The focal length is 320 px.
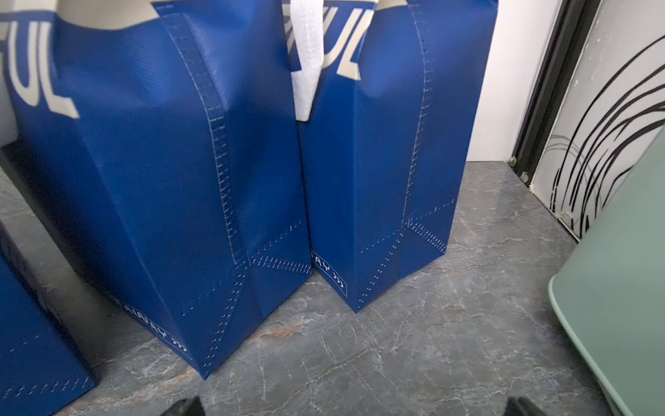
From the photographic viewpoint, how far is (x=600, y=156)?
0.359 metres

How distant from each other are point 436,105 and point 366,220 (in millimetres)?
76

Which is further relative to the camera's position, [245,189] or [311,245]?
[311,245]

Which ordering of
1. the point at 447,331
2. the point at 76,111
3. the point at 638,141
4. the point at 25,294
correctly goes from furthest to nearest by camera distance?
the point at 638,141 → the point at 447,331 → the point at 25,294 → the point at 76,111

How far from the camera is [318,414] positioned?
0.186 m

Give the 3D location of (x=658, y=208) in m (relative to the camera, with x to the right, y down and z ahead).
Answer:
(0.175, 0.000, 0.158)

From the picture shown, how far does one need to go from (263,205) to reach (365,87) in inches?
3.39

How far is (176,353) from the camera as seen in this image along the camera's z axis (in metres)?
0.220

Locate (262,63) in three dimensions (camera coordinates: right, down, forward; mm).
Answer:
(-33, -65, 162)

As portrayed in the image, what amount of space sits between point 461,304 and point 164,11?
253 millimetres

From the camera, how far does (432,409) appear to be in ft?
0.607

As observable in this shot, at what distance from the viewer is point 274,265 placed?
22.2 cm

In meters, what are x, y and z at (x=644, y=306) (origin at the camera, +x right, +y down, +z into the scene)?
(0.170, 0.050, 0.156)

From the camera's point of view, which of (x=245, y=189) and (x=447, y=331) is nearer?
(x=245, y=189)

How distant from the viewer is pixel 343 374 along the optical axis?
0.206 metres

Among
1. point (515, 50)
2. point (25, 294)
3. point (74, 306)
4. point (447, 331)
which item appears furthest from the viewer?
point (515, 50)

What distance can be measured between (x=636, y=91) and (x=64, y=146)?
478mm

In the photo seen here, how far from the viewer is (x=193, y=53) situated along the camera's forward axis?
5.39 inches

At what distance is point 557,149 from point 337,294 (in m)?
0.385

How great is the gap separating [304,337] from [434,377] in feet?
0.314

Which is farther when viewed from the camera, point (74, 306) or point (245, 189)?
point (74, 306)

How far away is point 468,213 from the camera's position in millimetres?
354

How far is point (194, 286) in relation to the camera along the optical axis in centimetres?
17.4
